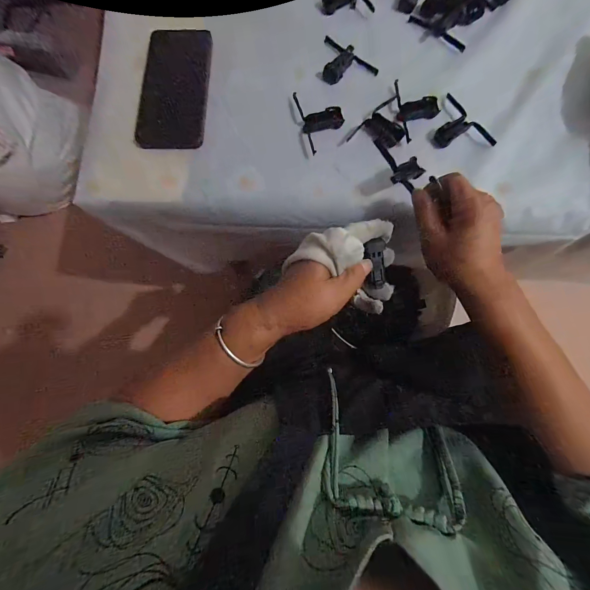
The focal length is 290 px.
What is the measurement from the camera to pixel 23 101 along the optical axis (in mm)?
683

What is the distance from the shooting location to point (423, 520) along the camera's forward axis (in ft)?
0.578

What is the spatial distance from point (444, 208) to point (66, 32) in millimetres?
1310

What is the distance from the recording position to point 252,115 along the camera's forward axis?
0.348 meters

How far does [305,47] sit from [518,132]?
0.924 ft

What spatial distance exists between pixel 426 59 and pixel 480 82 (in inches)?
2.88

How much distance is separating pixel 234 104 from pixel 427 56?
25.2 centimetres

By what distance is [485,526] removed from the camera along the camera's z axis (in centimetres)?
17.5

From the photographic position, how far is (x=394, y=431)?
0.788ft

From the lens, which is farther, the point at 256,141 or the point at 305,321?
the point at 256,141

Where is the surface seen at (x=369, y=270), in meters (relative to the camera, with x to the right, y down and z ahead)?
(0.071, -0.024, 0.274)

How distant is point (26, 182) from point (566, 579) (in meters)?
1.142

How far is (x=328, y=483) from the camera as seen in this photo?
7.42 inches

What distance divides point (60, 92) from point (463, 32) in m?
1.230

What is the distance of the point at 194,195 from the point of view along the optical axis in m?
0.320

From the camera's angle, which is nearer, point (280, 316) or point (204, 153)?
point (280, 316)

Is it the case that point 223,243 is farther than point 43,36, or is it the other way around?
point 43,36

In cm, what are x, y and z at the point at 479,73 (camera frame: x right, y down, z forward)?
(23.2, -27.9, 35.8)

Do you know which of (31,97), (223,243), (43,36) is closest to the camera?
(223,243)

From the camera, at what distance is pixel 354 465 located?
20.7 centimetres

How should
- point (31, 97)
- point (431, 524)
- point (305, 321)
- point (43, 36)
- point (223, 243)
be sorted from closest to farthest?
point (431, 524) < point (305, 321) < point (223, 243) < point (31, 97) < point (43, 36)

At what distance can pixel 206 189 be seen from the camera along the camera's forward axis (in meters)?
0.324

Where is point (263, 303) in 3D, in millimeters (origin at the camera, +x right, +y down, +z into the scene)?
(-27, 8, 248)
